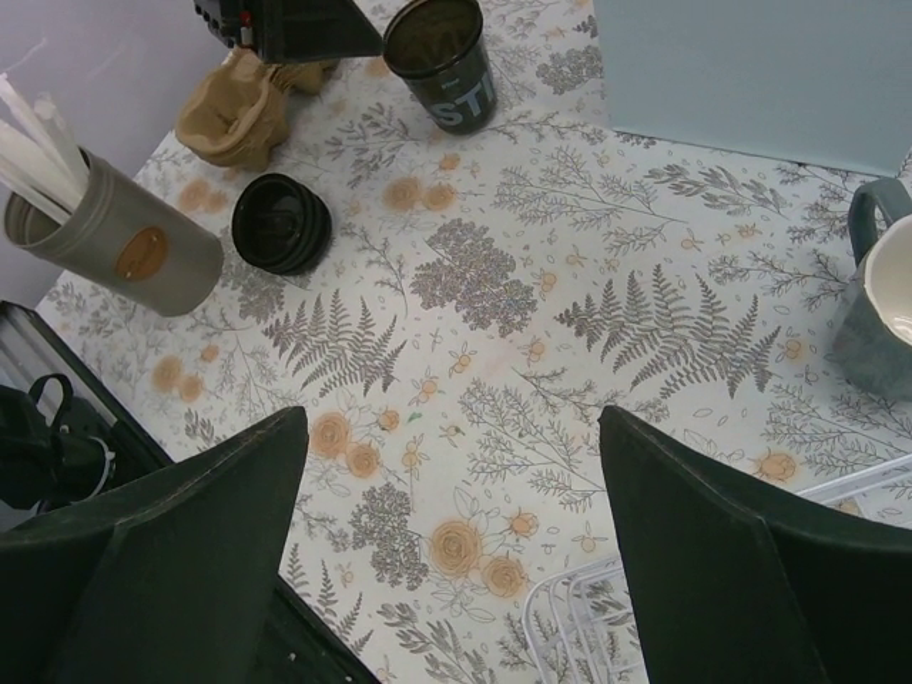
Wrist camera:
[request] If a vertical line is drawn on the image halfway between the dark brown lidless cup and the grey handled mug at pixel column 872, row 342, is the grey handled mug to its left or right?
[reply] right
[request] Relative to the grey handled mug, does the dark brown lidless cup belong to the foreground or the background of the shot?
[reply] the background
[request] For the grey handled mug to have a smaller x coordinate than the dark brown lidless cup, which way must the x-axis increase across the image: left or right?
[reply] left
